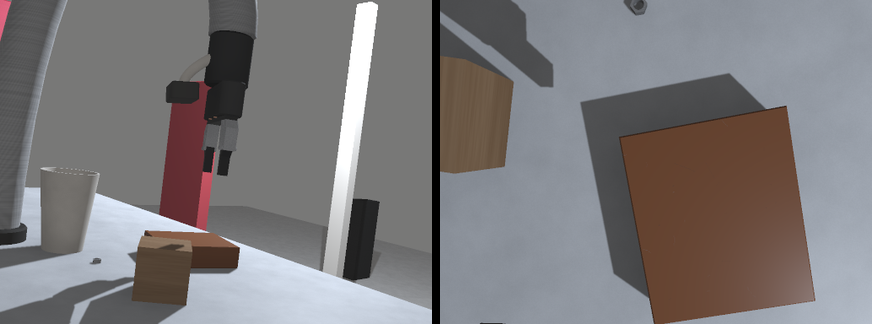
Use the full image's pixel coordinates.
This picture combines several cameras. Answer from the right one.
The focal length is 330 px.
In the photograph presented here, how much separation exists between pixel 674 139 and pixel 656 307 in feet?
0.333

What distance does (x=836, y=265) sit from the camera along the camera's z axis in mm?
229

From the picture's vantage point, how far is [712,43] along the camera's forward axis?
0.728 feet

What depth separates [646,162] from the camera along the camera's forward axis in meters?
0.194

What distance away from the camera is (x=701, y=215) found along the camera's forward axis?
196 mm

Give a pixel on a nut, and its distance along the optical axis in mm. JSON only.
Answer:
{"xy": [638, 0], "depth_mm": 218}

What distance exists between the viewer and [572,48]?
221mm

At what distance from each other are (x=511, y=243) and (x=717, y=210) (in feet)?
0.471

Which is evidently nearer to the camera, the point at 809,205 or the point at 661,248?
the point at 661,248

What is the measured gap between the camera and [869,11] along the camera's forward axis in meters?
0.222

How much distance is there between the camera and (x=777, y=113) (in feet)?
0.634

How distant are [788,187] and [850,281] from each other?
0.308ft

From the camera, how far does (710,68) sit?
0.730 ft

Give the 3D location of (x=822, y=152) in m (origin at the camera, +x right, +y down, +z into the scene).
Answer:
(0.109, -0.006, 0.226)

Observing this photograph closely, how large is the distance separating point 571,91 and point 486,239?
0.392 ft

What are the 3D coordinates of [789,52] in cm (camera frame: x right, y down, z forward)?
(8.5, -7.0, 22.2)

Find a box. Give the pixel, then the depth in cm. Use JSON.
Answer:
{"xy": [719, 215], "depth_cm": 19.6}
